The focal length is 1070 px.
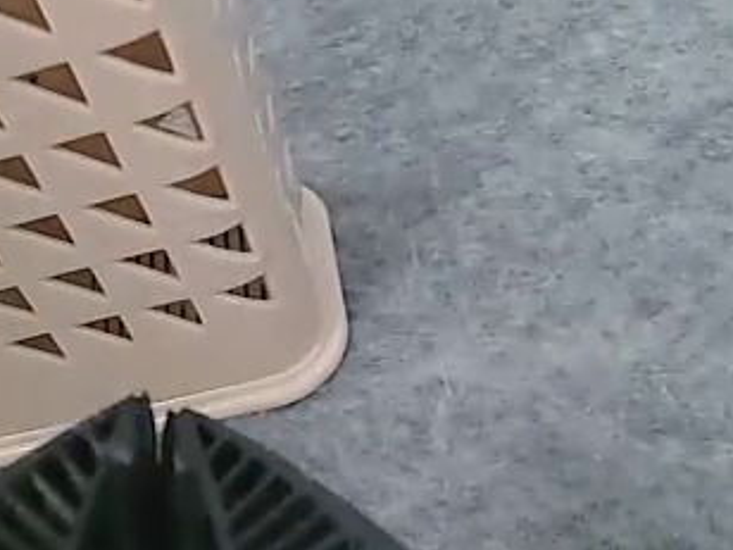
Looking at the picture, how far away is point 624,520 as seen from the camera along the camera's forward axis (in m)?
0.211

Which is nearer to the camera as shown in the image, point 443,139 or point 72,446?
point 72,446

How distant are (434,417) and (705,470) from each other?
0.053m

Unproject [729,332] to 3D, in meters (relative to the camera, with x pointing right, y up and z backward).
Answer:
(0.073, -0.011, -0.231)

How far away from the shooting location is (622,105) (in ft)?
0.926

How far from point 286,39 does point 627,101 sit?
0.359 ft

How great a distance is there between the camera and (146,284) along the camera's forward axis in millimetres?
212

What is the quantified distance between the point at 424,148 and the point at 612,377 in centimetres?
8.7

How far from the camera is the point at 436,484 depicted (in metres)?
0.223

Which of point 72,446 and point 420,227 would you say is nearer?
point 72,446

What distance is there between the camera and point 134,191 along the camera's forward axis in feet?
0.636

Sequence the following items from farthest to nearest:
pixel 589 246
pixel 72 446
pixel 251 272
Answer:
pixel 589 246
pixel 251 272
pixel 72 446

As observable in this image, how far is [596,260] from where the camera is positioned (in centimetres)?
25.1

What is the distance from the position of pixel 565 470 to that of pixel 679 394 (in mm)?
28

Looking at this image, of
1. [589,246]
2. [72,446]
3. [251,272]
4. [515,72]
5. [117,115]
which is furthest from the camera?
[515,72]

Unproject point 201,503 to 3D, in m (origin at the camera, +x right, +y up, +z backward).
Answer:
(-0.017, -0.024, -0.112)

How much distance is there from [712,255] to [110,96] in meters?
0.138

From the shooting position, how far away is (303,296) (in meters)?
0.231

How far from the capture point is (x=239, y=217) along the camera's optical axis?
20.4cm

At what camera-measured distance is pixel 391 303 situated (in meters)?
0.256

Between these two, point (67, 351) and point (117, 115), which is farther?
point (67, 351)

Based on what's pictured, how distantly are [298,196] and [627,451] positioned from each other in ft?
0.307

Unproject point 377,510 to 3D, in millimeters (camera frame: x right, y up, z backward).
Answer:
(2, -48, -222)
